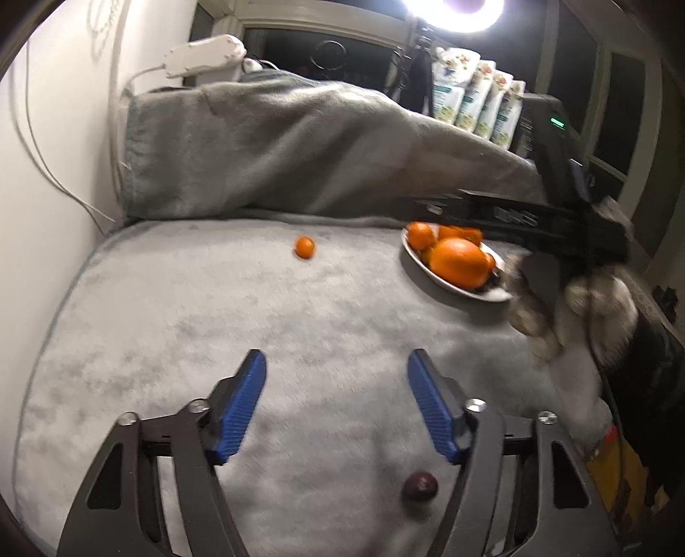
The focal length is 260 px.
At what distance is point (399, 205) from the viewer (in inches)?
6.87

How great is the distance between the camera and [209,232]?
12.66 inches

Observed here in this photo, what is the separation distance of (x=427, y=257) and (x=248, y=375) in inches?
11.72

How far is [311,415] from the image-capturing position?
0.172 metres

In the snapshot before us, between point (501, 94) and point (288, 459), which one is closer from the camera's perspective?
point (288, 459)

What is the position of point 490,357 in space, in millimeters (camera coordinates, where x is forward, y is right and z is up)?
(238, 162, -77)

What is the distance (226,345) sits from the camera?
0.203 m

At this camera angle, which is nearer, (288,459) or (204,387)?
(288,459)

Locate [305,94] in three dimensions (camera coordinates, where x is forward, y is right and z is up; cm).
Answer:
(27.6, -4.2, 24.8)

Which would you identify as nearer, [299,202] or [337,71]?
[299,202]

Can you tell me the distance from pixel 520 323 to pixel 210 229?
36.9 centimetres

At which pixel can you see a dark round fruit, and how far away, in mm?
[420,486], 126 mm

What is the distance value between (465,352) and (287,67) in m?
1.758

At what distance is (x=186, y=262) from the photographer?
270 millimetres

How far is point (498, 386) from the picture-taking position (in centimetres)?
21.0

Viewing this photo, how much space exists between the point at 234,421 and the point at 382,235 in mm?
361

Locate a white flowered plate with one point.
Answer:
(415, 262)

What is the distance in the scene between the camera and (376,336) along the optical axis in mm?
243

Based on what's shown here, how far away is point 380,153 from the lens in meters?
0.341
